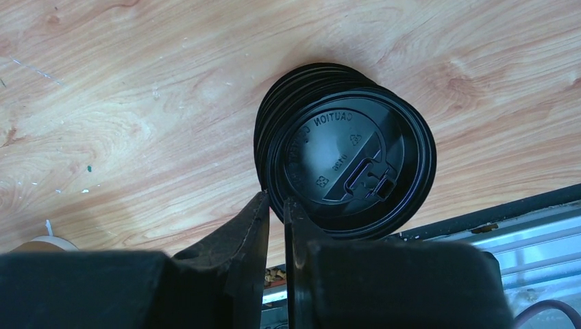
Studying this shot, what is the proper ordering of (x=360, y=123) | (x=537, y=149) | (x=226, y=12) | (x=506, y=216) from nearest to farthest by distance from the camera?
(x=360, y=123), (x=226, y=12), (x=537, y=149), (x=506, y=216)

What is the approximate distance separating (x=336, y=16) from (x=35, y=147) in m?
0.27

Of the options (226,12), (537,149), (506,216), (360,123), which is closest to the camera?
(360,123)

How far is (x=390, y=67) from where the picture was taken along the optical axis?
0.680 feet

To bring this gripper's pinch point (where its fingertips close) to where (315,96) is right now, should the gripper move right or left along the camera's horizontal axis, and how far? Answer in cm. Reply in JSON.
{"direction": "right", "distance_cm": 2.1}

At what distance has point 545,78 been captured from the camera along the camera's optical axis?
0.670 feet

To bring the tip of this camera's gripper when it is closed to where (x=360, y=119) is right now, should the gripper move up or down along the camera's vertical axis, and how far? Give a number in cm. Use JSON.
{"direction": "up", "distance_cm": 4.1}

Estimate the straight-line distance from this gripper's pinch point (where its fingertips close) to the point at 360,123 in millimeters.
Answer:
61

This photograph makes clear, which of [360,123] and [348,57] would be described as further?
[348,57]

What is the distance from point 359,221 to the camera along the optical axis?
0.18 metres

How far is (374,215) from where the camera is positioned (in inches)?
7.04

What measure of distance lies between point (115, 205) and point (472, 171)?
31.3 centimetres

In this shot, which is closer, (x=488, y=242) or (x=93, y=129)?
(x=93, y=129)

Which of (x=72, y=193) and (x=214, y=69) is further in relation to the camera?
(x=72, y=193)

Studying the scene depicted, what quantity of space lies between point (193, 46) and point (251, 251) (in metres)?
0.17

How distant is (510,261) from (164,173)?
1.071 ft

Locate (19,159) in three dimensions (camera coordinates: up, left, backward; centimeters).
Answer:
(0.3, 23.6, -25.6)

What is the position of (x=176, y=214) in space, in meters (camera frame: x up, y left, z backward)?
(-0.048, 0.103, -0.271)

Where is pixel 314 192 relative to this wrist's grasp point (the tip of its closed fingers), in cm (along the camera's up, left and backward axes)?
(0.0, -2.2, -2.7)

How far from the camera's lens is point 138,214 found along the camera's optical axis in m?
0.27

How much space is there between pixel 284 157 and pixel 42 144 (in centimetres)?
22.5

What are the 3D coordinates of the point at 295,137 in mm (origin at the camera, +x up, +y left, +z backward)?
(14, -4, -160)

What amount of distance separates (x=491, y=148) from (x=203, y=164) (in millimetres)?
231

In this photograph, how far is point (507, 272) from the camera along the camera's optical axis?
27.6 cm

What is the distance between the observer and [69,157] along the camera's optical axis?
25.3 cm

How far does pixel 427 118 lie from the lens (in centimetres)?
22.1

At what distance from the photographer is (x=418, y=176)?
0.545 ft
